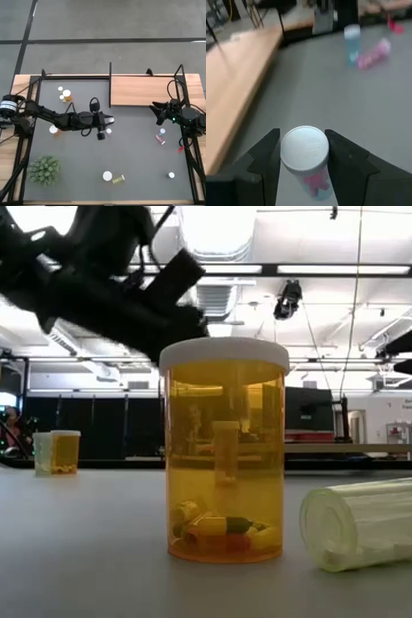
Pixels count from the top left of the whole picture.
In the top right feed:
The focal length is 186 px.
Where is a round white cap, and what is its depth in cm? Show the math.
Pixel: (305, 151)
Edges: (304, 126), (304, 175)
Apparent size = 175 - 126 = 49 px
Actual size ≈ 2.6 cm
Depth = focal length * actual size / apparent size = 186 * 2.6 / 49 = 9.9 cm
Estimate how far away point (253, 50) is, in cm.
40.9
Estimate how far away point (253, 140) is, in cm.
27.5
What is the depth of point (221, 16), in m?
3.983
